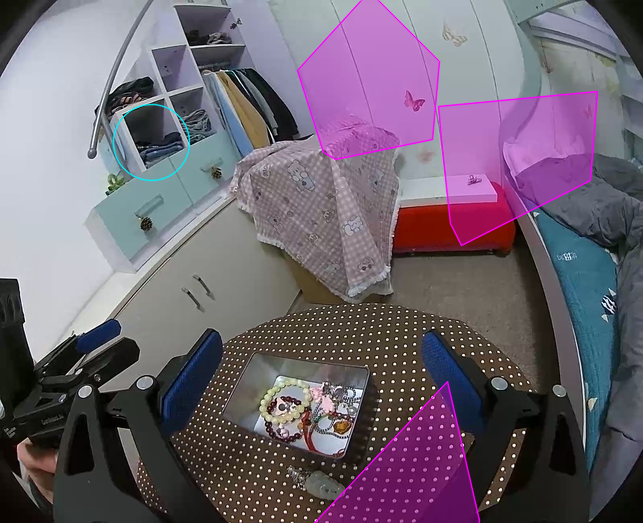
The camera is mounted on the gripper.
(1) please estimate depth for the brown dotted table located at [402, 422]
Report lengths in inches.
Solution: It's roughly 8 in from the lens.
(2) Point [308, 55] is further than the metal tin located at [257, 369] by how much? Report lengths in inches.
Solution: Looks like 33 in.
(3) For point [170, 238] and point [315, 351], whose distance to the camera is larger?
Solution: It would be point [170, 238].
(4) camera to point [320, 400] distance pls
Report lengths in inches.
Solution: That's 10 in.
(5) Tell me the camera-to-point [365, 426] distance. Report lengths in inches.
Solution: Approximately 9 in.
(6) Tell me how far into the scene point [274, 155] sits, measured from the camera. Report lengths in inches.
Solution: It's roughly 42 in from the lens.
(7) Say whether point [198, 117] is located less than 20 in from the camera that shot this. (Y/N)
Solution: N
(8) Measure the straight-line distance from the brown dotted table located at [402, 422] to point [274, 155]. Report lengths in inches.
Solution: My estimate is 44 in.
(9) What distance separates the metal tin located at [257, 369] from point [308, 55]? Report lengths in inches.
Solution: It comes to 63 in.
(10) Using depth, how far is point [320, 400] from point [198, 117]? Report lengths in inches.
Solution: Best guess: 49 in.
